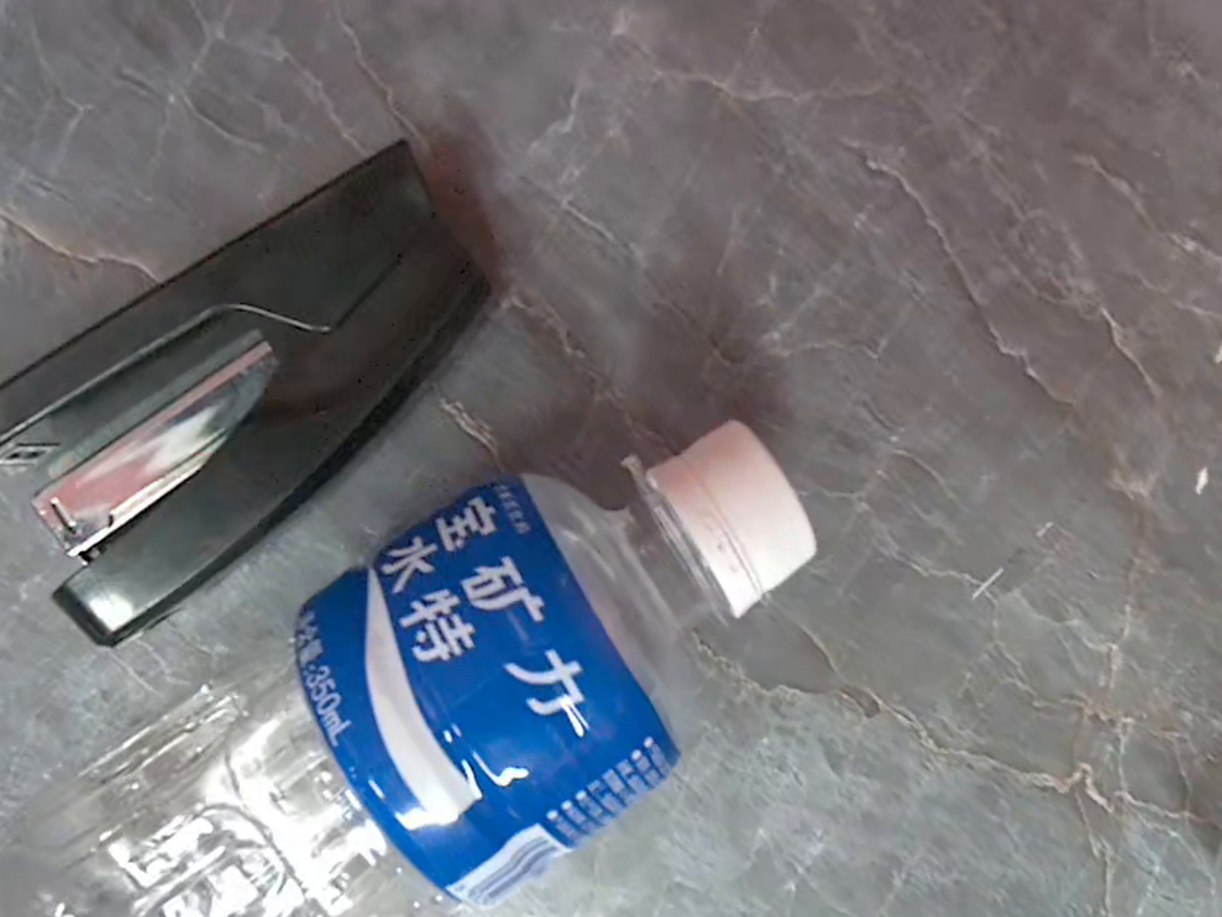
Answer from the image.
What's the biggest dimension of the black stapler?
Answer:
roughly 9.1cm
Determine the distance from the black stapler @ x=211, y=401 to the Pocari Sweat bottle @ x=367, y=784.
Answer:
roughly 7.6cm
